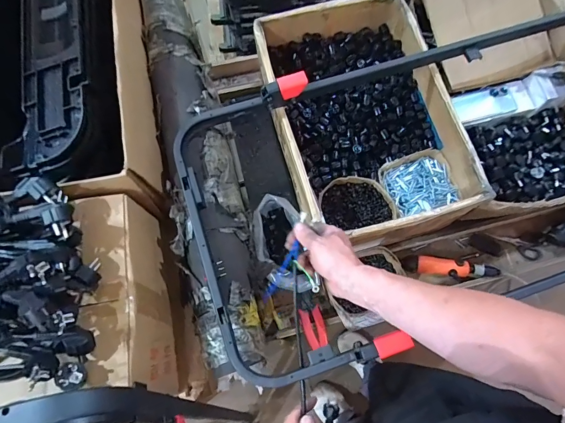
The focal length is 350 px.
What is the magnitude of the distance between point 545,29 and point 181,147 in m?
0.896

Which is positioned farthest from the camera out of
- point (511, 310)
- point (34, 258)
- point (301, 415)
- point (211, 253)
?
point (211, 253)

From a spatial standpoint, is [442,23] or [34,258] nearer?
[34,258]

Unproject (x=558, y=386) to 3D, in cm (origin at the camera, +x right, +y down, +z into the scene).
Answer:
(27.4, 17.4, 32.5)

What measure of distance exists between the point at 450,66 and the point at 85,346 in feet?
2.995

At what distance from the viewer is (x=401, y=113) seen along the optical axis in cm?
81.7

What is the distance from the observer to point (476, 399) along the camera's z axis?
481 mm

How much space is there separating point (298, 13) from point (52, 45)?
0.491m

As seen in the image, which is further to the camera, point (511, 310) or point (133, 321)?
point (133, 321)

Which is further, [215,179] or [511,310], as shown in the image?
[215,179]

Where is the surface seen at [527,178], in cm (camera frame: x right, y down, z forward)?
(55.9, -7.4, 77.6)

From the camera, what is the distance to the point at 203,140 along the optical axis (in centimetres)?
67.1

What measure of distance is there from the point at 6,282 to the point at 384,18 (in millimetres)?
923

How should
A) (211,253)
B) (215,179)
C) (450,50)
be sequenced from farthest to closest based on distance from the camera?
1. (450,50)
2. (215,179)
3. (211,253)

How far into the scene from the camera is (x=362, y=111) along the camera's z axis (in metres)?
0.835

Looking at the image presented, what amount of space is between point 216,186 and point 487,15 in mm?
839

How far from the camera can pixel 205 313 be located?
588 millimetres

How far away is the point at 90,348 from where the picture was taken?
49.1 cm

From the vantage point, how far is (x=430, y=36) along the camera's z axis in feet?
2.841

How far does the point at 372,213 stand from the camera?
0.747m

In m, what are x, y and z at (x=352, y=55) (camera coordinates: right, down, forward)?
(0.172, -0.375, 0.861)

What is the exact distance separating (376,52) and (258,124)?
33.8 centimetres

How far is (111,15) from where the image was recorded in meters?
0.672
